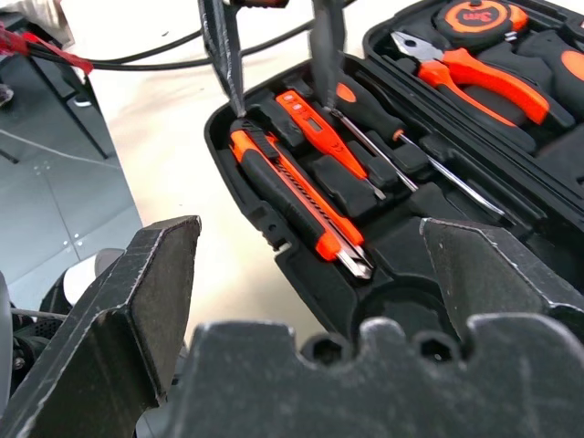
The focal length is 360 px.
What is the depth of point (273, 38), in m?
0.351
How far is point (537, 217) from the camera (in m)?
0.195
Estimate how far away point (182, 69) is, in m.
0.362
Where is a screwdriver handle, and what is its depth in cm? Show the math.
Pixel: (358, 104)
Opposite edges: (358, 122), (376, 99)
Size in pixels = √((376 − 358)² + (122 − 99)²) = 29 px
True size ≈ 2.1 cm
Distance from the camera = focal length × true size ÷ size in pixels = 360 × 2.1 ÷ 29 = 26.1 cm
